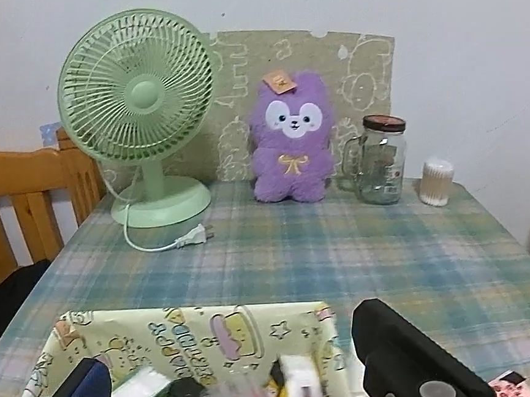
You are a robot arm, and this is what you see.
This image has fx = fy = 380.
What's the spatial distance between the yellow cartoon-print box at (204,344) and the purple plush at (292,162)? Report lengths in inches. 15.5
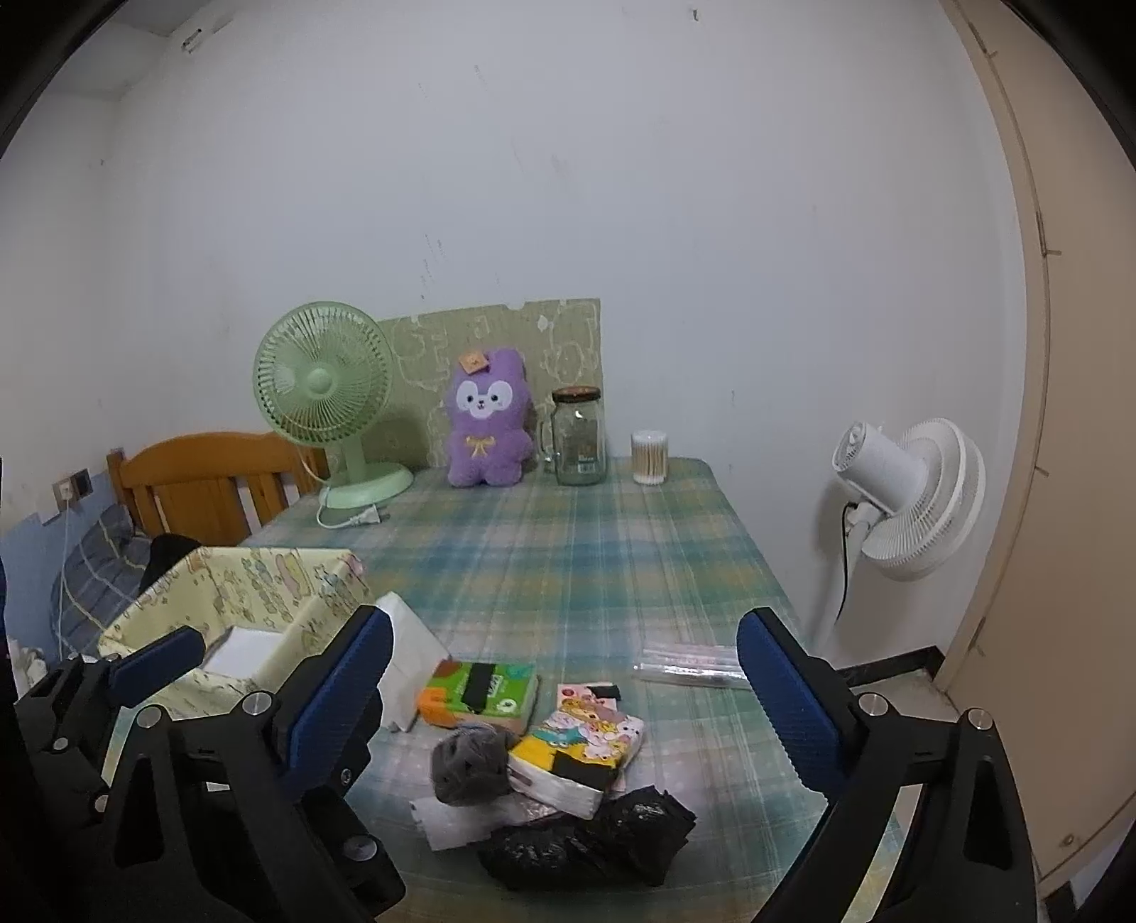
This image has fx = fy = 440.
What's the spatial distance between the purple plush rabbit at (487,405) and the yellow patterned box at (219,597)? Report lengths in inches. 18.4
